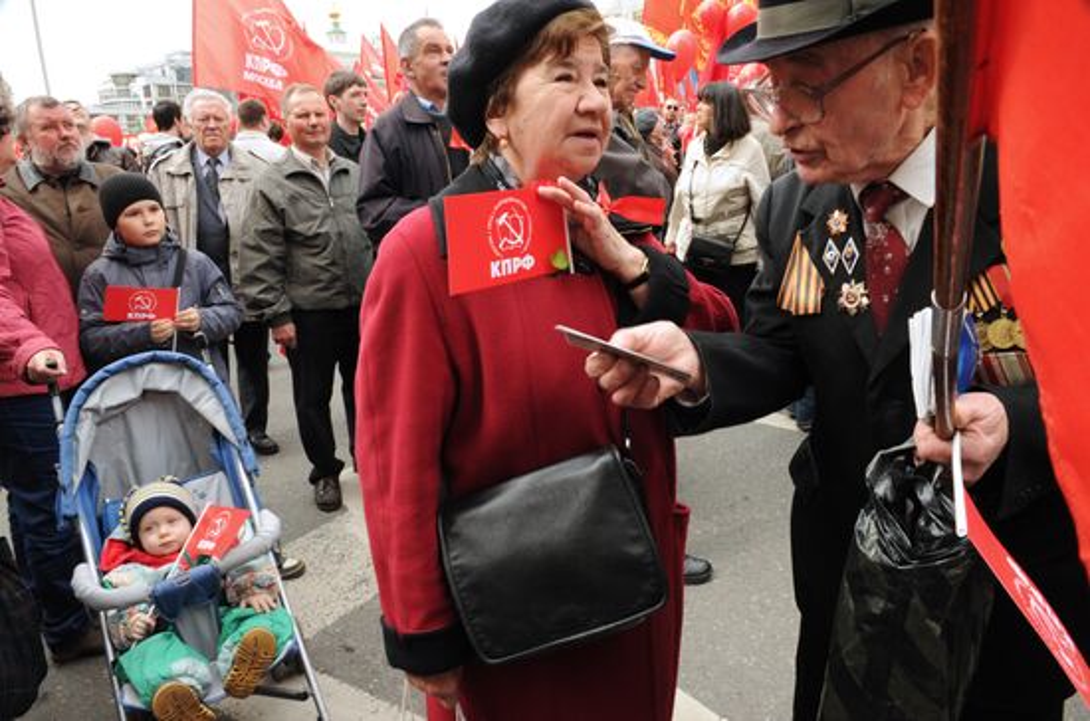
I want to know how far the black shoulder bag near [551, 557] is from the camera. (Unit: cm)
141.7cm

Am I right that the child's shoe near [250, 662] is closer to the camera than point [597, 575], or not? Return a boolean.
false

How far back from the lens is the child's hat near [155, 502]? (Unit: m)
2.270m

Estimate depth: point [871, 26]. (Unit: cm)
130.2cm

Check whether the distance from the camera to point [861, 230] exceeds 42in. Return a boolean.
true

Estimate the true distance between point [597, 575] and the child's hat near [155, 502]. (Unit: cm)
122.3cm

